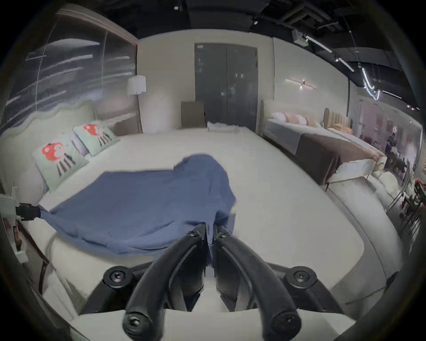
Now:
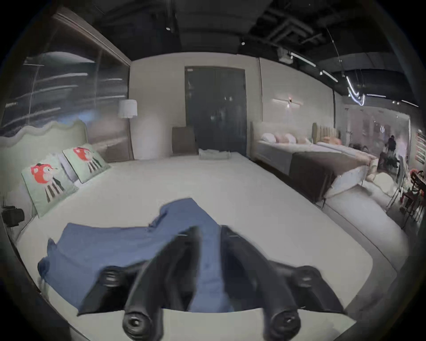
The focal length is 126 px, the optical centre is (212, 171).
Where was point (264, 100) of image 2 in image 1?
[277, 80]
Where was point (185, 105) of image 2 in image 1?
[195, 81]
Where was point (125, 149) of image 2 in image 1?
[134, 123]
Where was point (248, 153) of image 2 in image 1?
[257, 129]
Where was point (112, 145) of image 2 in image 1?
[121, 120]
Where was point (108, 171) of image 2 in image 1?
[118, 143]
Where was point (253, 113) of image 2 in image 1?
[265, 91]
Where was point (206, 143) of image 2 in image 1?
[216, 117]
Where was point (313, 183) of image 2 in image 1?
[319, 166]
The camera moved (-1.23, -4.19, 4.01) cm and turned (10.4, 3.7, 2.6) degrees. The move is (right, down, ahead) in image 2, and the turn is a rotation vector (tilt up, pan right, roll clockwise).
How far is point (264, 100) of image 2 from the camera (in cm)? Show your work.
Match in image 1: (277, 80)
Lens distortion: too large to triangulate
Estimated depth ~ 271.1 cm
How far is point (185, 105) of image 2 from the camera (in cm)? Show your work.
Match in image 1: (195, 81)
Lens distortion: too large to triangulate
Estimated depth ~ 254.7 cm
